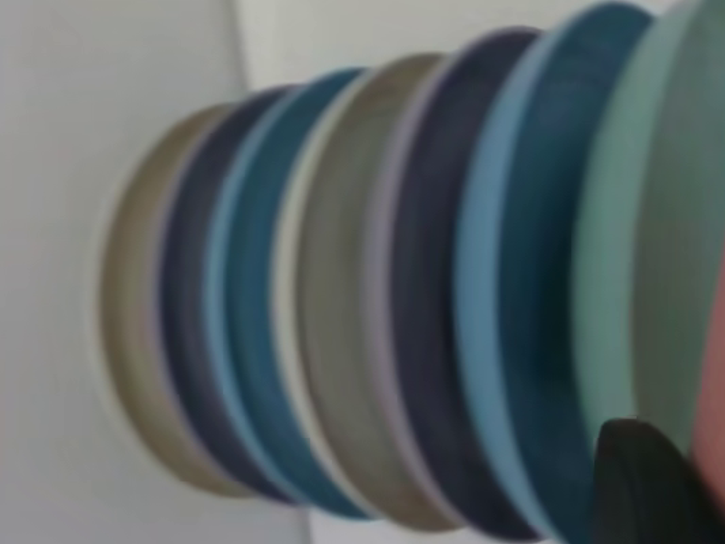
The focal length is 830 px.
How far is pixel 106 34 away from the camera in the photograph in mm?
458

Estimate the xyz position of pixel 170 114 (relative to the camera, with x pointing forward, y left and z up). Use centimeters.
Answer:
(48.6, 11.1, 9.1)

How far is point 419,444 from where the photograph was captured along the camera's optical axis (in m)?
0.244

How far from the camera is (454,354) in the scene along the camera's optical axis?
0.787ft

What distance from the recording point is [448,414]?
24.3 centimetres

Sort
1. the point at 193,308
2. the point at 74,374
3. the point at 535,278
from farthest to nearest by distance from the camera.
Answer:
the point at 74,374, the point at 193,308, the point at 535,278

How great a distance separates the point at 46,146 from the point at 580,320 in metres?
0.319

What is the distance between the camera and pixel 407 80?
0.296 meters

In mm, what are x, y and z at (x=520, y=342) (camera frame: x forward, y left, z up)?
(220, -42, -19)

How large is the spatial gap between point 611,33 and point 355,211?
0.095 metres

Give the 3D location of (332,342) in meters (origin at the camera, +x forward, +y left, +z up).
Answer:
(0.265, 0.010, -0.022)

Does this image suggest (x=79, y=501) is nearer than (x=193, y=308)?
No

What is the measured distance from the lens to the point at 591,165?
8.32 inches

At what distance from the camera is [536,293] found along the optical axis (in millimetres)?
224

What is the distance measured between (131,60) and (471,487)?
0.326 metres

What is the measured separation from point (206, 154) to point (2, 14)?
0.599ft

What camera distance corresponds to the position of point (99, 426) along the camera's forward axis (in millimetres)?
443

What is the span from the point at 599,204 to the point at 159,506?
36.0 cm

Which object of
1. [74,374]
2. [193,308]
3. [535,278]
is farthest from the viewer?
[74,374]

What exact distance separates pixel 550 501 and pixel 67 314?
11.52 inches

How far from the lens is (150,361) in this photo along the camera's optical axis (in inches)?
12.46

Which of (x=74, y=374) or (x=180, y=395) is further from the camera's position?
(x=74, y=374)

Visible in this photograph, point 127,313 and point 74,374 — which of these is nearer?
point 127,313
